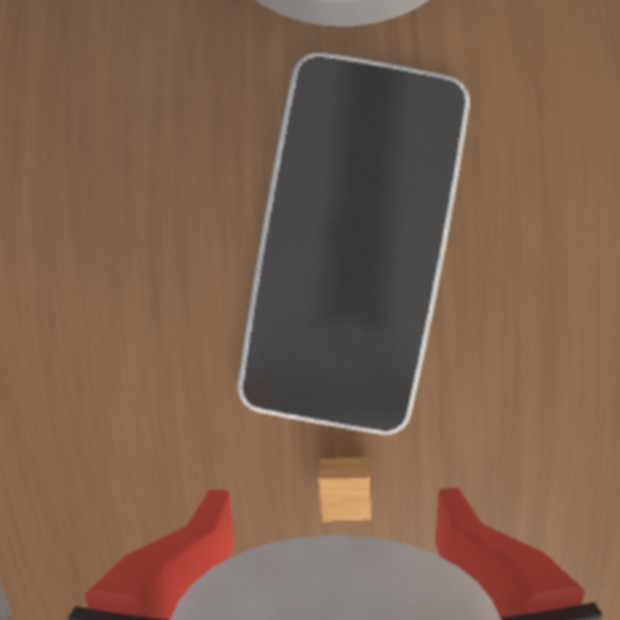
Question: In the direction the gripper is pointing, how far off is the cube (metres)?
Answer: 0.027 metres

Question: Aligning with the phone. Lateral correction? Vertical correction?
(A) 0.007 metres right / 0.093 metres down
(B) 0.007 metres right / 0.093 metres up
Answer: (B)

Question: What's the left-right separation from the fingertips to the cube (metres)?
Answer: 0.004 metres right

